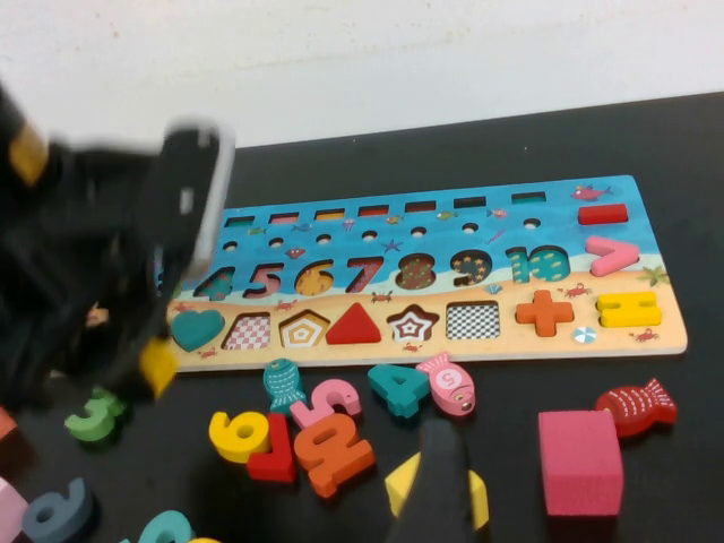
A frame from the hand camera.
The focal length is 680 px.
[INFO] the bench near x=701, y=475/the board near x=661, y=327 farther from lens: the board
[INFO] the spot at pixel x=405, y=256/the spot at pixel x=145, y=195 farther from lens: the spot at pixel x=405, y=256
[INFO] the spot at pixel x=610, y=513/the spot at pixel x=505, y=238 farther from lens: the spot at pixel x=505, y=238
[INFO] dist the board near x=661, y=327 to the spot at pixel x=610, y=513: 11.7 cm
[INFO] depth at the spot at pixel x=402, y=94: 58.0 cm
